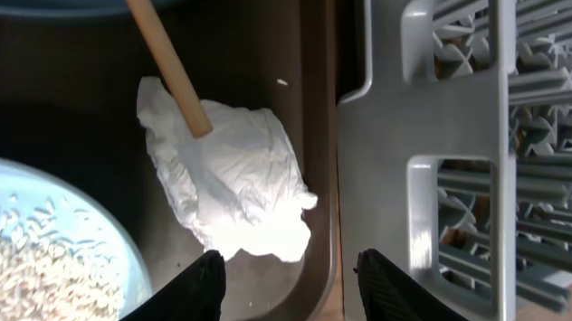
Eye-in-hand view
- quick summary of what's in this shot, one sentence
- A brown tray holds a crumpled white sheet, a wooden stick and a pale-blue-rimmed dish of small grains, with a grey metal rack on the right and two dark gripper fingertips at the bottom.
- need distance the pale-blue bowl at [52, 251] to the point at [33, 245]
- Estimated: 7 millimetres.
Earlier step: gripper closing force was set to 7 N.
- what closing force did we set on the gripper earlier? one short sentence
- The closing force was set to 7 N.
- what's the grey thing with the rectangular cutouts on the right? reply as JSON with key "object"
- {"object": "metal rack"}
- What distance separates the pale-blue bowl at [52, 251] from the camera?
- It's about 126 millimetres away.
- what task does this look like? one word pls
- Tidying
